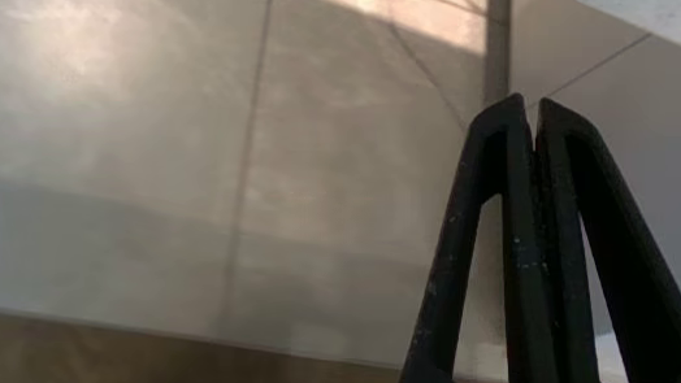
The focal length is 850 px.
For this photo, is the point at (150, 44) or the point at (528, 18) closer to the camera?
Answer: point at (150, 44)
For this photo, is the point at (156, 344) or the point at (402, 153) closer to the camera?
Answer: point at (156, 344)
Tell me the distance from the viewpoint to the point at (294, 187). Answer in mm. No need to be exact. Leave out the unit.
Answer: 1188
How long would a straight line from the point at (294, 187) to the point at (229, 168) be, in mm? No need to be exact. Leave out the unit.
Answer: 93
Estimate the true distance between the point at (150, 44) and the point at (156, 344). Answer in mm. No need to be exact. Leave out the unit.
Answer: 392
distance from camera to the point at (229, 168), in mm? No need to be exact. Leave out the unit.
Answer: 1157
